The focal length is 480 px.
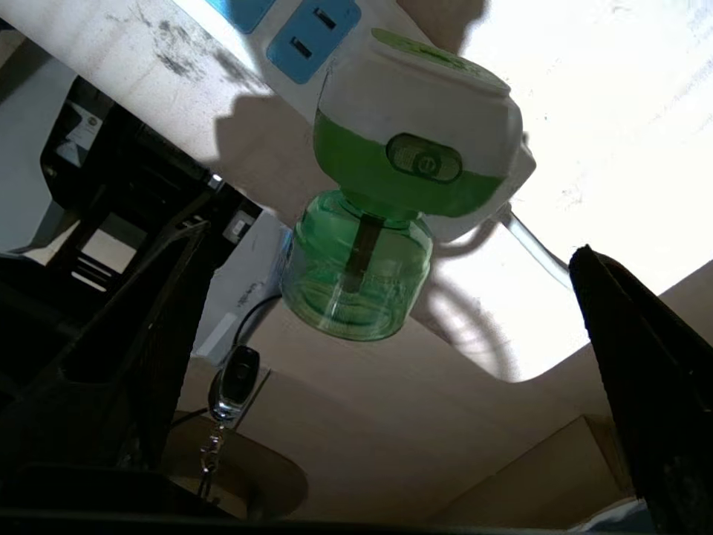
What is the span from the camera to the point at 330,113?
111 millimetres

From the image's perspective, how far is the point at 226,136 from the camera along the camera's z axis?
21.5cm

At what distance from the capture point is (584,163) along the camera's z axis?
0.719 ft

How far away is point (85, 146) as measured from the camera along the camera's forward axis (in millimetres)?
813

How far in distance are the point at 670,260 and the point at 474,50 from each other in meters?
0.153

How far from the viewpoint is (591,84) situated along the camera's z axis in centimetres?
20.2

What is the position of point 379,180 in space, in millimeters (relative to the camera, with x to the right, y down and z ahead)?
(5, -21, 115)

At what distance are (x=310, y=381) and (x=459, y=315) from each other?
1.210 meters

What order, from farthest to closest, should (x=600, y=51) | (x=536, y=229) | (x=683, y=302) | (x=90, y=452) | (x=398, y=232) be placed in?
1. (x=683, y=302)
2. (x=536, y=229)
3. (x=600, y=51)
4. (x=398, y=232)
5. (x=90, y=452)

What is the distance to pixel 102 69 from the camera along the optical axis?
0.203 metres

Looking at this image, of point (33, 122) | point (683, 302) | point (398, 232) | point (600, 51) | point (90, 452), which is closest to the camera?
point (90, 452)

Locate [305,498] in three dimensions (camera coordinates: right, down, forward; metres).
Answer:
(-0.188, 0.857, 1.769)

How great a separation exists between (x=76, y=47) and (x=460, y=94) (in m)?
0.175

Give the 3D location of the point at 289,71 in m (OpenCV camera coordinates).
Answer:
(-0.024, -0.072, 0.175)

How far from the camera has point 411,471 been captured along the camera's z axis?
5.318 ft

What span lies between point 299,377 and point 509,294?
4.009 ft

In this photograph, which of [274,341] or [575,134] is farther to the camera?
[274,341]

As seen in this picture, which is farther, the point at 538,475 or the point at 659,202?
the point at 538,475

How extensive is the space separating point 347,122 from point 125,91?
14.6 cm

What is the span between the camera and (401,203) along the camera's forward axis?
120mm

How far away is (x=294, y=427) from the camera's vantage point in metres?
1.546

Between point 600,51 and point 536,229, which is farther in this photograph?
point 536,229

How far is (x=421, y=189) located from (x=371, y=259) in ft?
0.095
